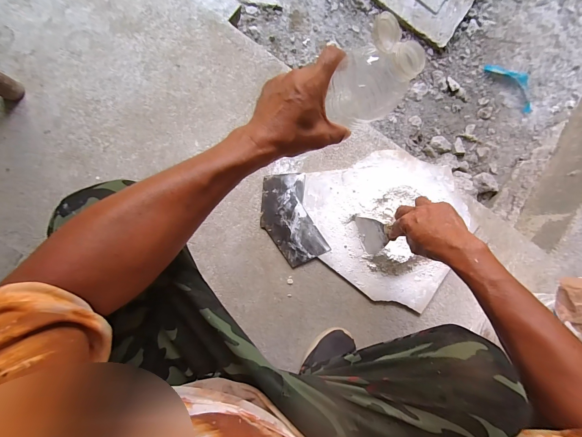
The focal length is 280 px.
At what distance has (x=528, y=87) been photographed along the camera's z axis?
972mm

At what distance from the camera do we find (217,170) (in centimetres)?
28.0

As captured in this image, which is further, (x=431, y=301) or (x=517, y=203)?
(x=517, y=203)

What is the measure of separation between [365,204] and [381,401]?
16.20 inches

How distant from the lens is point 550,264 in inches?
28.91

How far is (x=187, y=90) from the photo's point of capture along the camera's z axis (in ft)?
2.054

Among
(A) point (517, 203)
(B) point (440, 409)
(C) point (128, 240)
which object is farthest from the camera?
(A) point (517, 203)

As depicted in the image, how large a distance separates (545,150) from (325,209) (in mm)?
865

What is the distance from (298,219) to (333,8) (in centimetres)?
77.0

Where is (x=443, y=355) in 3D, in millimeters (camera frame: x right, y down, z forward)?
(165, 149, 301)

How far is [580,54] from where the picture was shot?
3.194 feet

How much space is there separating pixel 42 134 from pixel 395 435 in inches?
31.88

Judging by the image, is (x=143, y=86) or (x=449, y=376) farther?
(x=143, y=86)

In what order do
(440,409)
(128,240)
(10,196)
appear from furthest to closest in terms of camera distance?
(10,196) → (440,409) → (128,240)

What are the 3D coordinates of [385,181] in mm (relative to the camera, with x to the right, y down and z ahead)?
(231, -90, 672)

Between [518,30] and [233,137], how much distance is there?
4.091ft

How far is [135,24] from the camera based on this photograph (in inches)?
24.33

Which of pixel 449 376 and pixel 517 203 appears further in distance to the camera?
pixel 517 203

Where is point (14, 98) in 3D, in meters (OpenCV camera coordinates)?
(-0.574, -0.249, 0.573)

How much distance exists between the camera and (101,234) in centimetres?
23.5

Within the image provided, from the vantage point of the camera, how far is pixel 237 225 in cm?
62.9

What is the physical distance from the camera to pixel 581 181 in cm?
79.2

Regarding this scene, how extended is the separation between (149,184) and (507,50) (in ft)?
4.204
